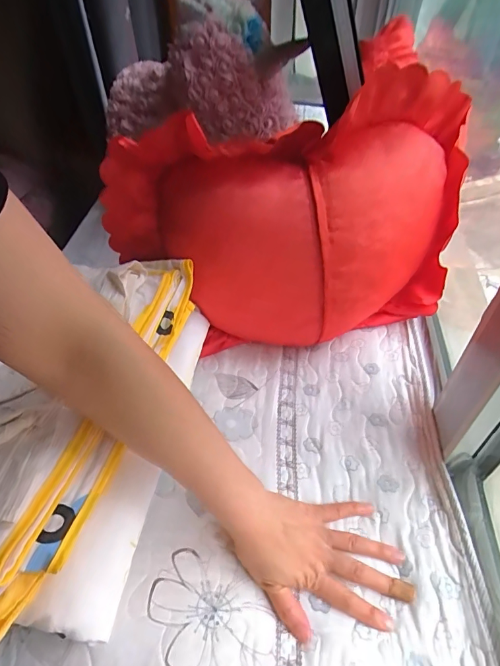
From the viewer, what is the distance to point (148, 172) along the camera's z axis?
44.9 centimetres

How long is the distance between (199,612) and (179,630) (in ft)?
0.069

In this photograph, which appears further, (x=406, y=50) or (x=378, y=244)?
(x=406, y=50)

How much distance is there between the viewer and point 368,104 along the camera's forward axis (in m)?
0.442

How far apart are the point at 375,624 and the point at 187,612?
0.165 meters

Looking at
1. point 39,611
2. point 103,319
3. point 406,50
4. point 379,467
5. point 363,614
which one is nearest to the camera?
point 103,319

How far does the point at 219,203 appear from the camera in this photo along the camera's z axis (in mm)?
451

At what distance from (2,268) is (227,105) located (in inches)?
16.89

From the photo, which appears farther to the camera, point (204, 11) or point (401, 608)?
point (204, 11)

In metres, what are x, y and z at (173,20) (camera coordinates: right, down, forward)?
(-0.198, -0.806, 1.088)

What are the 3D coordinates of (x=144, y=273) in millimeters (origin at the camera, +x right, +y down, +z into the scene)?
(-116, -65, 462)

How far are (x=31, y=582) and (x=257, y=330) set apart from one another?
0.335m

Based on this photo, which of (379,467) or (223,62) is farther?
(223,62)

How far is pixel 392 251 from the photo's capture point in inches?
18.98

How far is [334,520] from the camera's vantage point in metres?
0.432

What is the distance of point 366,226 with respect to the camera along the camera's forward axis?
0.469 m

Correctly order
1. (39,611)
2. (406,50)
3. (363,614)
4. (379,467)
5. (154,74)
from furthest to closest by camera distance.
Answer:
1. (406,50)
2. (154,74)
3. (379,467)
4. (363,614)
5. (39,611)

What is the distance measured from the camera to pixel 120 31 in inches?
35.35

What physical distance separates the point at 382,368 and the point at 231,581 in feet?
1.014

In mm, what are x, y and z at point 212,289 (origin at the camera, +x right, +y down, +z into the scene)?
(-45, -52, 499)

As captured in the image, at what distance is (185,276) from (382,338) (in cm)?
29.2

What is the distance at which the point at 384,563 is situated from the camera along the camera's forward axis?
0.399 metres

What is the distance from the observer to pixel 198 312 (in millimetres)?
517
